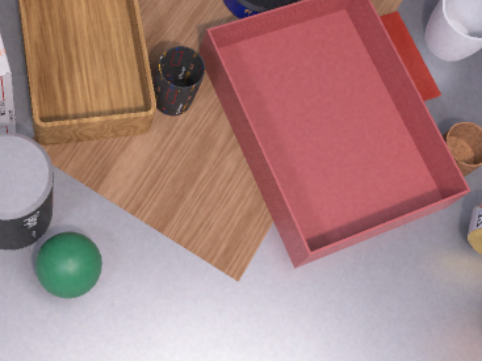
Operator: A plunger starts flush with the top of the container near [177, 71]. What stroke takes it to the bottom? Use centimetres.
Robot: 6.9 cm
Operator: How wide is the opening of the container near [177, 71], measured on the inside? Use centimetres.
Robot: 4.1 cm
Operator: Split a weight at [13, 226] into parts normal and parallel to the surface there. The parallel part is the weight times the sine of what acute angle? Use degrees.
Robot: 90°
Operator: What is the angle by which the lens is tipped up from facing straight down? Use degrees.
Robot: 22°
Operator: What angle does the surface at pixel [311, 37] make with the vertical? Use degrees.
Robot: 90°
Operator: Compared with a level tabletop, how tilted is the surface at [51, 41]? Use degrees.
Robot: 0°
